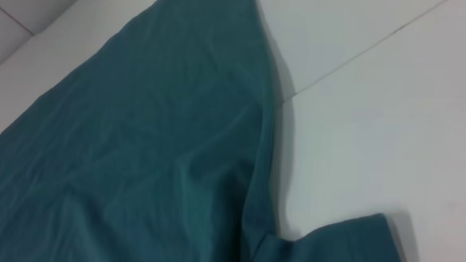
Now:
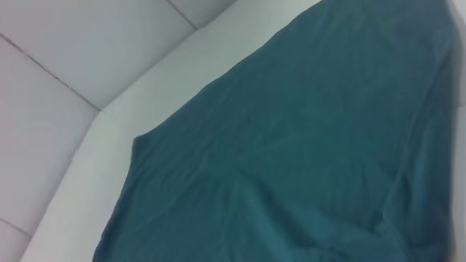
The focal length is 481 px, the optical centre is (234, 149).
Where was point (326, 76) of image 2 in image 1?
[154, 85]
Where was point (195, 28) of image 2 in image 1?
[31, 33]
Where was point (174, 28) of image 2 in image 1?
[6, 33]
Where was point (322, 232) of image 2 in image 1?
[146, 252]
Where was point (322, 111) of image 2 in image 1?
[150, 122]
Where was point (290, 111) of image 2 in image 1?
[121, 122]
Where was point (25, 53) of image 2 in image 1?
out of view
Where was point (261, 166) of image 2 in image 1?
[92, 183]
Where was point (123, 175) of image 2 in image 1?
out of view
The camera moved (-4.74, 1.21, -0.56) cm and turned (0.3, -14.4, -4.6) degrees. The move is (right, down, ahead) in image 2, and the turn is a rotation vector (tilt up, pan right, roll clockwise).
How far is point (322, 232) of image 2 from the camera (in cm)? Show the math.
In image 1: (146, 252)
Lens distortion: small
Without the rotation = (146, 252) rotated by (-0.3, 14.4, 4.6) degrees = (260, 251)
Disparity in x = 260 - 322 = -62 px
Pixels from centre = 260 - 234 = 26 px
Depth = (focal length * move right - pixels from centre * move ahead) / disparity = (481 * (-4.74) - 26 * (-0.56)) / (-62) = (-2279.94 - (-14.56)) / (-62) = -2265.38 / (-62) = 36.5 cm
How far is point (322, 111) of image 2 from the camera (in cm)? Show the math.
In image 1: (150, 122)
Lens distortion: small
Without the rotation = (150, 122) rotated by (-0.3, 14.4, 4.6) degrees = (274, 123)
Disparity in x = 274 - 322 = -48 px
Pixels from centre = 274 - 234 = 40 px
Depth = (focal length * move right - pixels from centre * move ahead) / disparity = (481 * (-4.74) - 40 * (-0.56)) / (-48) = (-2279.94 - (-22.4)) / (-48) = -2257.54 / (-48) = 47.0 cm
